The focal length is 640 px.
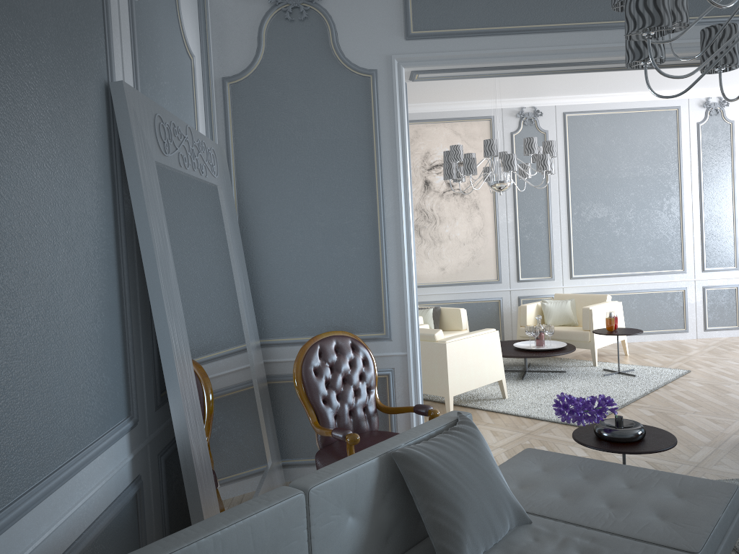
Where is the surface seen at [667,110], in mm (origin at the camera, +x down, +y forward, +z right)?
(-1708, 7043, 3276)

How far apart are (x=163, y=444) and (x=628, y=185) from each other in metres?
6.19

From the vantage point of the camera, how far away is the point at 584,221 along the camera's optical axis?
7076 mm

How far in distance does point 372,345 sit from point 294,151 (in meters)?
1.12

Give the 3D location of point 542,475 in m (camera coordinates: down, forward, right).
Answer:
(0.78, 2.39, 0.64)

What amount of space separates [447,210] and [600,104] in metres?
2.04

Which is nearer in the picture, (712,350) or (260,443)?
(260,443)

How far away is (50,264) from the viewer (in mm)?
1509

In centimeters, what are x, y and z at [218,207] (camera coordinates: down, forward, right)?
(-27, 299, -71)

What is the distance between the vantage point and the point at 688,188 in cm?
707

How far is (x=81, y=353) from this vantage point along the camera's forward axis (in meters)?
1.65

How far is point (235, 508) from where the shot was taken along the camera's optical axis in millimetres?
1468

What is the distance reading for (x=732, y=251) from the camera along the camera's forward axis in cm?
710

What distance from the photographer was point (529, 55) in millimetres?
3409

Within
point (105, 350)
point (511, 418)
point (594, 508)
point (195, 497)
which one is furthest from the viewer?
point (511, 418)

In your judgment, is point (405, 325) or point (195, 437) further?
point (405, 325)

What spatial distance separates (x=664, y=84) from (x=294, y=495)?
651 centimetres

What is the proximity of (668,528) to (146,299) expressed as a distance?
180cm

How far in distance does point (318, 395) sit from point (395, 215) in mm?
1036

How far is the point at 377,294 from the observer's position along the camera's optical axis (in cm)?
343

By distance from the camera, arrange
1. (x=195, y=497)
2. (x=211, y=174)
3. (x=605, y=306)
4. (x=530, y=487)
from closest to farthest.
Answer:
(x=195, y=497) → (x=530, y=487) → (x=211, y=174) → (x=605, y=306)

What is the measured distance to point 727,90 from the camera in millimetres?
7011

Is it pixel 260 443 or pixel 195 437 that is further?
pixel 260 443
